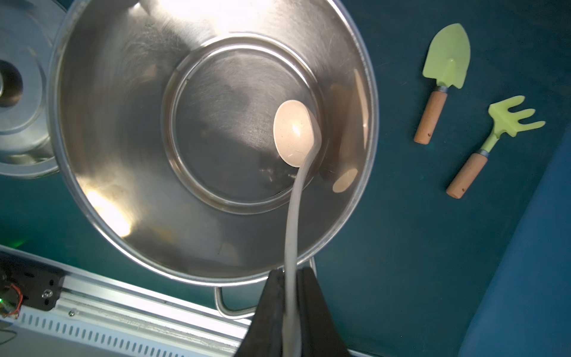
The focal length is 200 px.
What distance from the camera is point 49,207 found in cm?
32.3

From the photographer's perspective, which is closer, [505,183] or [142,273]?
[142,273]

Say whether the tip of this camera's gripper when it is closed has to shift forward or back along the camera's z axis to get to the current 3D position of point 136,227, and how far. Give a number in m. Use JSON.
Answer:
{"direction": "forward", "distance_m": 0.087}

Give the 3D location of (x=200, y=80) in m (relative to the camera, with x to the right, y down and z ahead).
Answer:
(-0.130, -0.129, 0.310)

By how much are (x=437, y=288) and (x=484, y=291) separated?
108 mm

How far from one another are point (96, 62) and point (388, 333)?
1.948 ft

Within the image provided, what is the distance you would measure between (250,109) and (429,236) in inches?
15.69

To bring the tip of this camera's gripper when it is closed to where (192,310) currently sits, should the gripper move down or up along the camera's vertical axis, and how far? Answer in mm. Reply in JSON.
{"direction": "down", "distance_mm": 190}

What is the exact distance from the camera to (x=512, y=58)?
34.8 cm

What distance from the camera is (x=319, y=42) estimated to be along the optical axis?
22.0 cm

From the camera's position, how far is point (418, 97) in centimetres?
34.6

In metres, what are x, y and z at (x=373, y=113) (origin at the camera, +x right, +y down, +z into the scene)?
(0.076, -0.045, 0.172)

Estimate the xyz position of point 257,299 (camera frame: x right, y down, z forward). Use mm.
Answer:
(-52, 226, 374)

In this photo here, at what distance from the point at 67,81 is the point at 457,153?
20.77 inches

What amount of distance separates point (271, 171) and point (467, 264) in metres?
0.433

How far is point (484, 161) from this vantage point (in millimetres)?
350

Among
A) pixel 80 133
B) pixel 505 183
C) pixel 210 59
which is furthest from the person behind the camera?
pixel 505 183

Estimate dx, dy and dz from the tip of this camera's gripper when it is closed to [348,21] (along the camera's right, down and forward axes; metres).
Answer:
(0.049, -0.159, 0.062)

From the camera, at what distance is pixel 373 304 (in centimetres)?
39.6

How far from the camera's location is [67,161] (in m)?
0.148

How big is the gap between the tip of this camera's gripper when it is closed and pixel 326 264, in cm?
31.3

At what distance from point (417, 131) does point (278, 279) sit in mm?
368

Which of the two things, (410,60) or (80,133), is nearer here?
(80,133)

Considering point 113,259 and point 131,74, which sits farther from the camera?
point 113,259

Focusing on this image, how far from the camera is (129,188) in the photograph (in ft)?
0.661

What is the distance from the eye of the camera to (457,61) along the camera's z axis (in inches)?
13.10

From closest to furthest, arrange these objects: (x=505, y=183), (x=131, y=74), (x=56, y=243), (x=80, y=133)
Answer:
(x=80, y=133) < (x=131, y=74) < (x=56, y=243) < (x=505, y=183)
